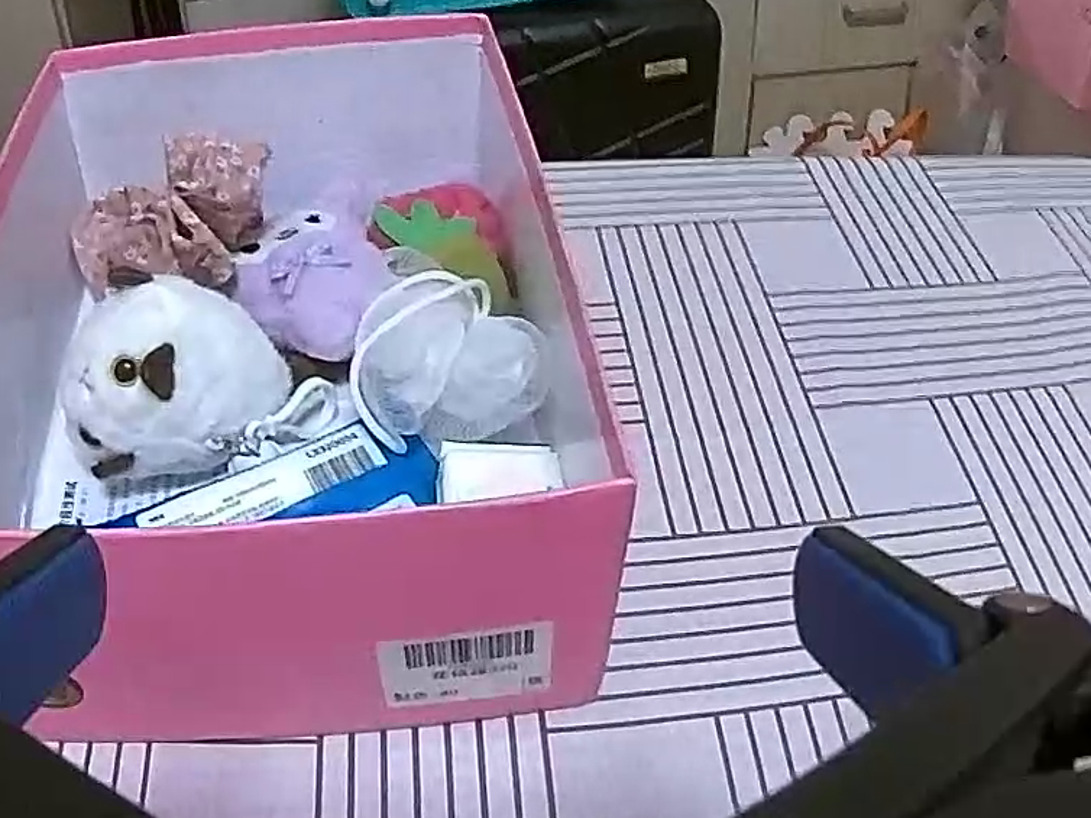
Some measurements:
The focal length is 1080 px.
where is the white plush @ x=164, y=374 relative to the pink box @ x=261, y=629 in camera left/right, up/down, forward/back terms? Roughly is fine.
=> left: 5 cm, up: 6 cm, forward: 9 cm
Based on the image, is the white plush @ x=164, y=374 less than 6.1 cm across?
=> no
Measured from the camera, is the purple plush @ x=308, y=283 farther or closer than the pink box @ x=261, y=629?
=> farther
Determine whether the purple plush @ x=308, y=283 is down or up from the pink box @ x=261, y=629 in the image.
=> up
